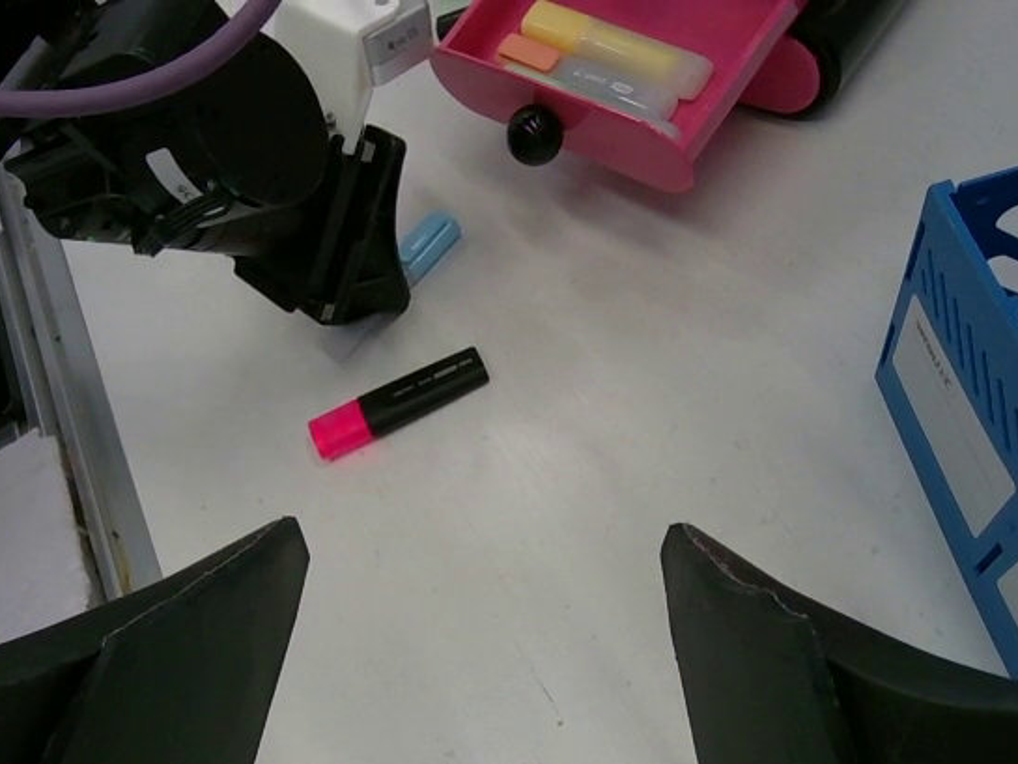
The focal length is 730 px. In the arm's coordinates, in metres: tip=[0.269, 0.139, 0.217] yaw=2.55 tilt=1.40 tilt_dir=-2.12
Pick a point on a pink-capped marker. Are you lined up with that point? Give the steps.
Pink-capped marker: pixel (432, 387)
Spot straight below the gripper: (608, 712)
Offset right in the image ≈ -0.085 m
Offset up in the image ≈ 0.173 m
Image right, in the arm's axes = (cos(yaw), sin(yaw)) = (cos(2.55), sin(2.55)) = (-0.830, 0.558)
Image up, in the arm's axes = (-sin(yaw), cos(yaw)) = (-0.558, -0.830)
Move = offset right × image right + offset up × image up = -0.085 × (-0.830, 0.558) + 0.173 × (-0.558, -0.830) = (-0.026, -0.191) m
Goal = tip + move = (0.269, 0.139) + (-0.026, -0.191) = (0.243, -0.052) m
Distance to move = √((-0.026)² + (-0.191)²) = 0.193 m
Lined up (within 0.02 m)? 0.193 ≥ 0.02, so no
